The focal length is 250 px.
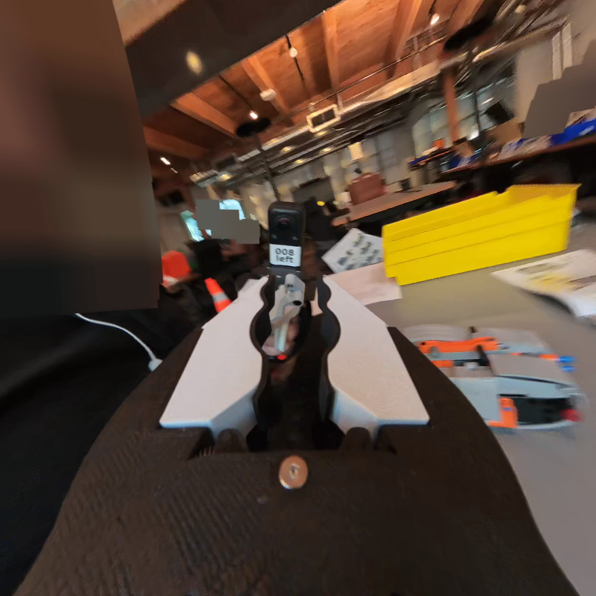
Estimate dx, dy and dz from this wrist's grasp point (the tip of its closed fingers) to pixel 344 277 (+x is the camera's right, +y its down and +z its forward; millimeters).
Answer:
(134, -46, 558)

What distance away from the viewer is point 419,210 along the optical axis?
176.2cm

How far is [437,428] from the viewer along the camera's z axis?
0.06 metres

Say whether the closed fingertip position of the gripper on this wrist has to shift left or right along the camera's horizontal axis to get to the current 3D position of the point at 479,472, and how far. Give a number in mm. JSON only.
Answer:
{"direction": "right", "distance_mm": 40}

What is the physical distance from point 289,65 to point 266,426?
607.4cm

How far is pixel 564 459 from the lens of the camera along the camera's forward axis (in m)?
0.17

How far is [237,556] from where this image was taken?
0.04 metres

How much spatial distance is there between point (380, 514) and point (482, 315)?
1.234 feet

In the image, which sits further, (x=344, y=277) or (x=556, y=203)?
(x=344, y=277)

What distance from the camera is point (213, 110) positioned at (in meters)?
4.88

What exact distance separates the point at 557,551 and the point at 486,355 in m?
0.11

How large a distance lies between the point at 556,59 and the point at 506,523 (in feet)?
26.94

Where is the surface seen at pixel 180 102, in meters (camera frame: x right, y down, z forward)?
(-1.808, -3.016, 3.859)

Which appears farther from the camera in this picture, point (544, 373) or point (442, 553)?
point (544, 373)

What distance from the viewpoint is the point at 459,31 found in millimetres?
2304

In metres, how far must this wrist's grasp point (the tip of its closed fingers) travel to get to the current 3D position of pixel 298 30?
5.40

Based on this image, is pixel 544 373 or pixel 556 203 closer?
pixel 544 373

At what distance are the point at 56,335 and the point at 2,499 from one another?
0.359 ft

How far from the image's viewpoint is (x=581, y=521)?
13.9 centimetres

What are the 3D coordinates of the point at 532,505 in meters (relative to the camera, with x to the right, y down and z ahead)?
(0.142, 0.125, 0.151)

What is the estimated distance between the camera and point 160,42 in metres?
2.45

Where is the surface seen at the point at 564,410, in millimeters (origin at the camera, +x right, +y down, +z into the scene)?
(180, 76, 169)

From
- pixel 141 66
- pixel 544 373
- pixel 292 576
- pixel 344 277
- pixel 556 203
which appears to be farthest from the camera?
pixel 141 66

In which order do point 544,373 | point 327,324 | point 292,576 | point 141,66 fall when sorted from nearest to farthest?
point 292,576
point 327,324
point 544,373
point 141,66

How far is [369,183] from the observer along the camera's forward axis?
269.4 centimetres

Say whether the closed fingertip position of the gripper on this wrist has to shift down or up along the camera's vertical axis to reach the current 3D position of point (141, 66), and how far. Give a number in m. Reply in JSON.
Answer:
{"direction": "up", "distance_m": 2.354}
